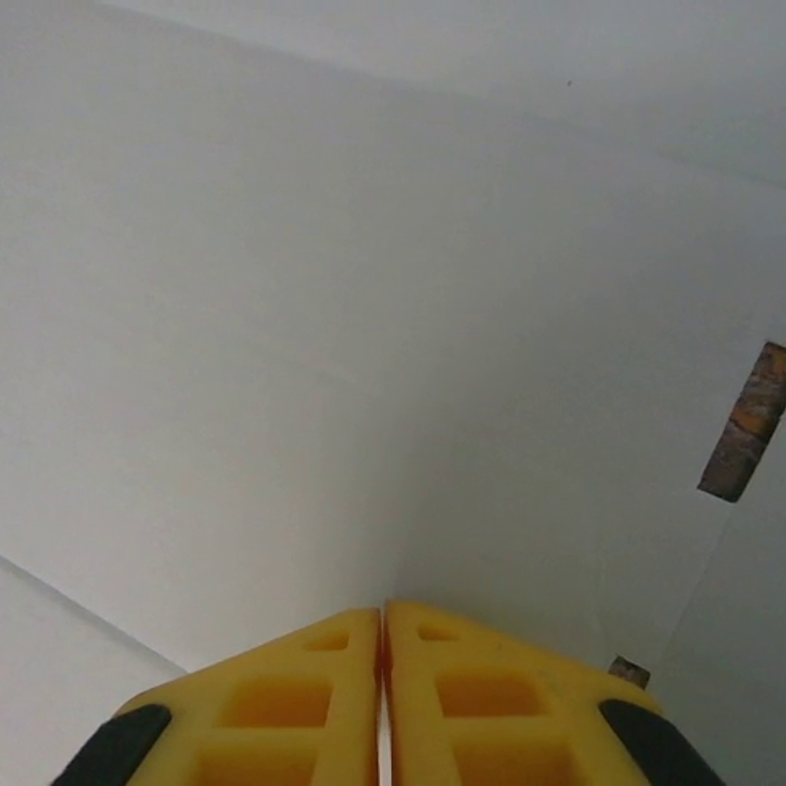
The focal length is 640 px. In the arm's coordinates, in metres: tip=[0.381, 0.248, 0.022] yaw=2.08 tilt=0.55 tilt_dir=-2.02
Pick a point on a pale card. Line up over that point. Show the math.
Pale card: pixel (343, 328)
Spot straight below the gripper: (395, 623)
Gap right in the picture ≈ -0.007 m
Gap up in the picture ≈ 0.045 m
Picture right, in the arm's axes = (cos(yaw), sin(yaw)) = (cos(2.08), sin(2.08)) = (-0.487, 0.873)
Picture up, in the arm's axes = (-sin(yaw), cos(yaw)) = (-0.873, -0.487)
Move = gap right · picture right + gap up · picture up = -0.007 · (-0.487, 0.873) + 0.045 · (-0.873, -0.487) = (-0.036, -0.028) m
Goal = tip + move = (0.381, 0.248) + (-0.036, -0.028) = (0.345, 0.220) m
Length of the move = √((-0.036)² + (-0.028)²) = 0.046 m
Lined up to begin with (within 0.02 m)? 0.046 ≥ 0.02, so no
